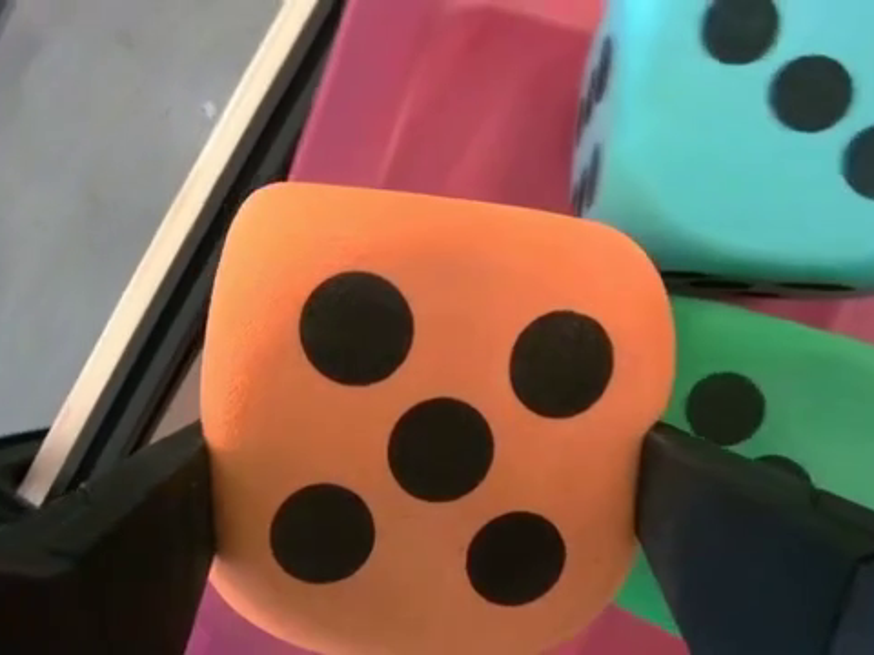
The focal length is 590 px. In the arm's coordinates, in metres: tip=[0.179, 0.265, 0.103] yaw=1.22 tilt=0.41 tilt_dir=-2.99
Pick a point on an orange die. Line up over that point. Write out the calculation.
Orange die: pixel (423, 446)
Going straight down, the gripper lands at: (428, 435)
Offset right in the picture ~ 0.001 m
Offset up in the picture ~ 0.000 m
Picture right, in the arm's axes = (cos(yaw), sin(yaw)) = (cos(1.22), sin(1.22)) = (0.344, 0.939)
Picture up, in the arm's axes = (-sin(yaw), cos(yaw)) = (-0.939, 0.344)
Move = offset right * picture right + offset up * picture up = 0.001 * (0.344, 0.939) + 0.000 * (-0.939, 0.344) = (0.000, 0.001) m
New position = tip + move = (0.179, 0.265) + (0.000, 0.001) = (0.179, 0.266) m
Distance to move = sqrt(0.000**2 + 0.001**2) = 0.001 m
Lined up already (within 0.02 m)? 0.001 < 0.02, so yes
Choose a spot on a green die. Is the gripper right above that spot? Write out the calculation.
Green die: pixel (772, 428)
Going straight down, the gripper lands at: (428, 435)
Offset right in the picture ~ 0.073 m
Offset up in the picture ~ -0.003 m
Picture right, in the arm's axes = (cos(yaw), sin(yaw)) = (cos(1.22), sin(1.22)) = (0.344, 0.939)
Picture up, in the arm's axes = (-sin(yaw), cos(yaw)) = (-0.939, 0.344)
Move = offset right * picture right + offset up * picture up = 0.073 * (0.344, 0.939) + (-0.003) * (-0.939, 0.344) = (0.028, 0.068) m
New position = tip + move = (0.179, 0.265) + (0.028, 0.068) = (0.207, 0.333) m
Distance to move = sqrt(0.028**2 + 0.068**2) = 0.074 m
Lined up (within 0.02 m)? 0.074 >= 0.02, so no
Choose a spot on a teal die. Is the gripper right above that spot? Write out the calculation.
Teal die: pixel (763, 135)
Going straight down, the gripper lands at: (428, 435)
Offset right in the picture ~ 0.072 m
Offset up in the picture ~ 0.063 m
Picture right, in the arm's axes = (cos(yaw), sin(yaw)) = (cos(1.22), sin(1.22)) = (0.344, 0.939)
Picture up, in the arm's axes = (-sin(yaw), cos(yaw)) = (-0.939, 0.344)
Move = offset right * picture right + offset up * picture up = 0.072 * (0.344, 0.939) + 0.063 * (-0.939, 0.344) = (-0.034, 0.089) m
New position = tip + move = (0.179, 0.265) + (-0.034, 0.089) = (0.145, 0.354) m
Distance to move = sqrt((-0.034)**2 + 0.089**2) = 0.095 m
Lined up (within 0.02 m)? 0.095 >= 0.02, so no
